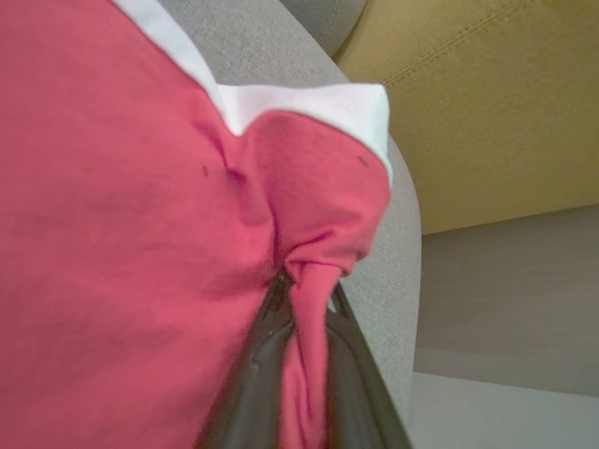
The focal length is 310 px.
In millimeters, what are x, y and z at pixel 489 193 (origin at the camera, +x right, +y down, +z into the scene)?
(243, -40, 394)

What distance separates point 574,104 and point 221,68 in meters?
0.31

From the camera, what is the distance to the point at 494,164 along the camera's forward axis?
354 mm

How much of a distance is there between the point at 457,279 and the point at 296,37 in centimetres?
42.0

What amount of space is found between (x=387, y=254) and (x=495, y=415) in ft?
1.83

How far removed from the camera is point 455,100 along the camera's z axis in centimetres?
30.9

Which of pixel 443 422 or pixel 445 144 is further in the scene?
pixel 443 422

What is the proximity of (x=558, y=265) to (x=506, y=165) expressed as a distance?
0.17 m

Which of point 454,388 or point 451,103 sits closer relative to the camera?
point 451,103

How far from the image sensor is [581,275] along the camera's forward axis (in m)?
0.37

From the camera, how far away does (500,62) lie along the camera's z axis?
0.27 meters

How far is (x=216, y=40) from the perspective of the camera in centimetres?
16.3

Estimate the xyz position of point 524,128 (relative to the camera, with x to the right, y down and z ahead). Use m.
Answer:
(0.222, -0.095, 0.306)

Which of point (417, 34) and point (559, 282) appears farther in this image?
point (559, 282)

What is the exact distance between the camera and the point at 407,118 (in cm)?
34.4

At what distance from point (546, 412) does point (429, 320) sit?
0.969 ft

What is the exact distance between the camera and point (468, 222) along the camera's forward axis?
0.46 meters

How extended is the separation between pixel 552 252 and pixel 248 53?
44.9 cm

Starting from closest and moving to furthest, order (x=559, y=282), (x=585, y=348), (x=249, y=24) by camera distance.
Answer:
(x=249, y=24)
(x=585, y=348)
(x=559, y=282)

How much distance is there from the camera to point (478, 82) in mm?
291

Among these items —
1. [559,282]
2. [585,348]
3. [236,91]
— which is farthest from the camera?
[559,282]

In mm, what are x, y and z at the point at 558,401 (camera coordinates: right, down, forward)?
(460, 312, 502)

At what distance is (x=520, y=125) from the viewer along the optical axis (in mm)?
305
